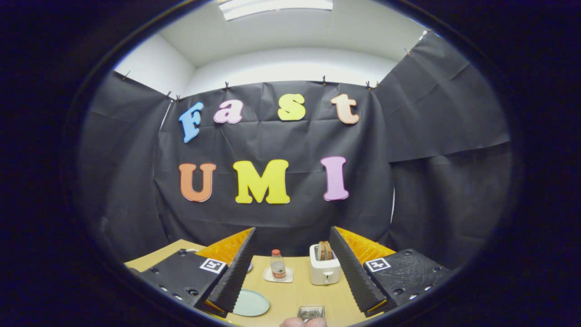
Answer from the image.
### How far is the spot at (245, 195) located from the spot at (394, 245)? Report lengths in cm. Tell me briefly.
Straight line: 99.5 centimetres.

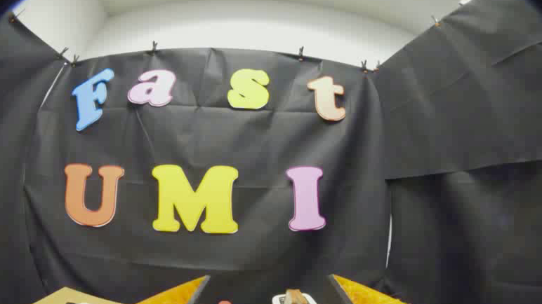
### How far is the spot at (135, 235) located from the spot at (248, 43)? Report lengths in cm. Tell me briefly.
Straight line: 119.7 centimetres.

